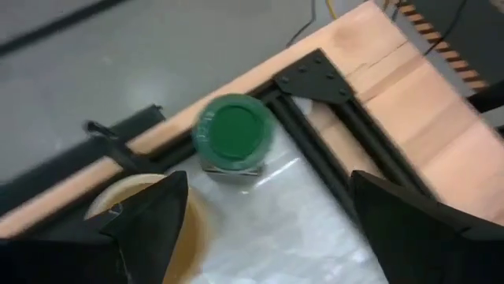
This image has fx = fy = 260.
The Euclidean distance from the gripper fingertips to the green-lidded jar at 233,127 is 5 centimetres.
